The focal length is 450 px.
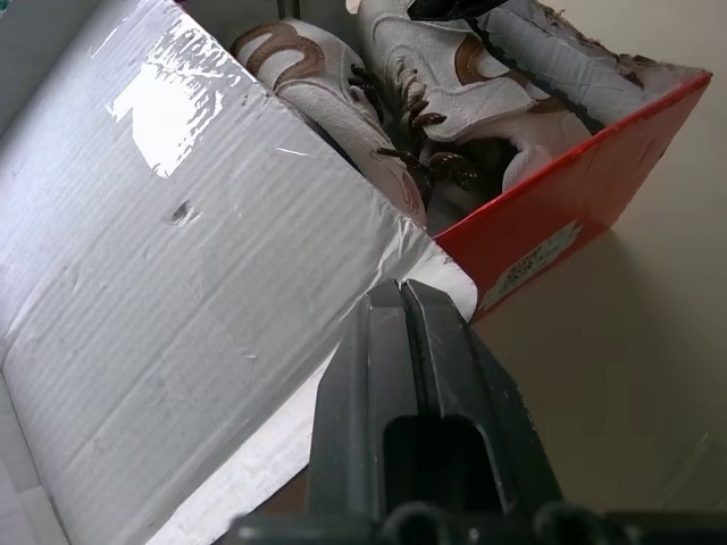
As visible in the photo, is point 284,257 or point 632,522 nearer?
point 632,522

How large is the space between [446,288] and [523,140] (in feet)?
0.212

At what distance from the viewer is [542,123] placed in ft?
0.452

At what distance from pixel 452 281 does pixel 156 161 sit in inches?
3.90

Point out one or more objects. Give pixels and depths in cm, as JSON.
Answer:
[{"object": "lid", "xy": [192, 285], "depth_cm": 12.8}]

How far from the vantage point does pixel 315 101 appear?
14.0 centimetres

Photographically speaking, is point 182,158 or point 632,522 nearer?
point 632,522

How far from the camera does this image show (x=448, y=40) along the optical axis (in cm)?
15.7

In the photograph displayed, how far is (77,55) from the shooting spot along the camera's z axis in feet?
0.559

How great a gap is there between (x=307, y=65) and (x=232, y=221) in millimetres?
62

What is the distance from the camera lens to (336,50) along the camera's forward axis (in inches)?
6.25

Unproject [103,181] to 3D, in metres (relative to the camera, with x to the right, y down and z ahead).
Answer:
(-0.086, -0.031, 0.147)

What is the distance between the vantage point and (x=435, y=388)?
0.063 meters

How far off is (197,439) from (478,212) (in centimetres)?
9.5

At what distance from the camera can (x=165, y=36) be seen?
152mm

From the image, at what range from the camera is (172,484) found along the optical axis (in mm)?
118

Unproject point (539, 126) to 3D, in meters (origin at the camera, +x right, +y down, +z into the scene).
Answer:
(0.054, -0.046, 0.137)

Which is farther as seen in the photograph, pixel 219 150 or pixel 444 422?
pixel 219 150
